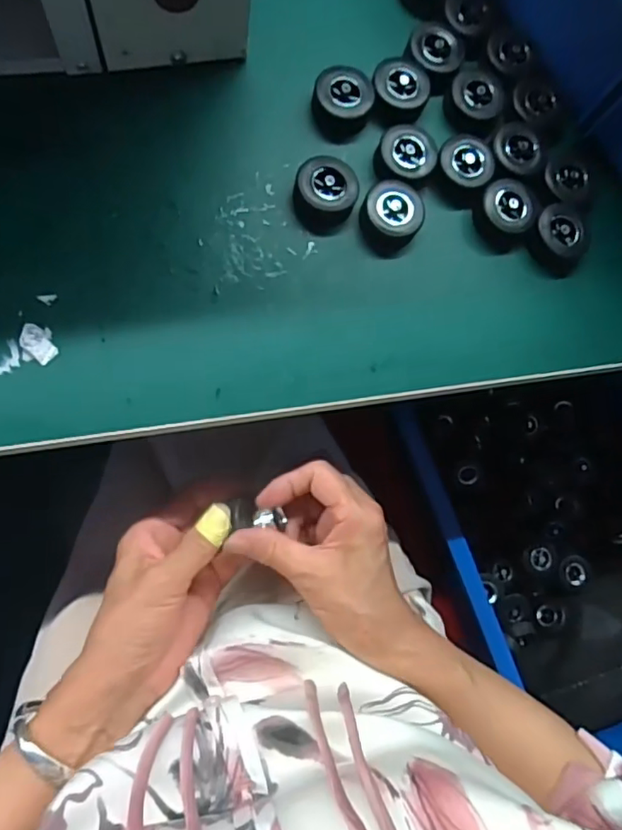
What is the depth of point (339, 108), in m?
0.346
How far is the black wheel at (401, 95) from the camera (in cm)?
36.5
